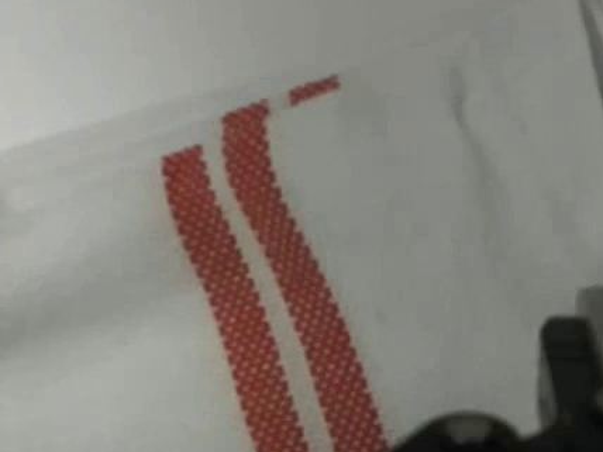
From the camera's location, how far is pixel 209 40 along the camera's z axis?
247 millimetres

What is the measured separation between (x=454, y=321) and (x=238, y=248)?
50mm

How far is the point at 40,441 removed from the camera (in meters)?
0.234

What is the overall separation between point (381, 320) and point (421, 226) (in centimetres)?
2.1

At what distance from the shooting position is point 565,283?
184mm

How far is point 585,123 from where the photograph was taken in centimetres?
17.9

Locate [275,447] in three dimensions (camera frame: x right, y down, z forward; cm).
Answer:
(-0.5, 4.6, 21.7)

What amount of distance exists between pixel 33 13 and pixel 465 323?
0.131m

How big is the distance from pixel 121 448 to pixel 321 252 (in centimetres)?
6.0

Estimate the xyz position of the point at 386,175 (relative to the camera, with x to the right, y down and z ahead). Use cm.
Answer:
(1.8, -1.1, 21.6)

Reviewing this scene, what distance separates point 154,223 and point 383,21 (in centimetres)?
6.8

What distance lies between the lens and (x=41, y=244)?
23.5cm

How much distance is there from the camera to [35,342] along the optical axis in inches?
9.30

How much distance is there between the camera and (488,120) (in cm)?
20.2

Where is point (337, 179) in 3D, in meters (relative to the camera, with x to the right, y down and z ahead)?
(0.008, -0.010, 0.219)

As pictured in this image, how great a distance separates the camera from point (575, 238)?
18.1cm

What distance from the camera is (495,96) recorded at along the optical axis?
0.200m

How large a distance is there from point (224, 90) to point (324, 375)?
0.072 meters
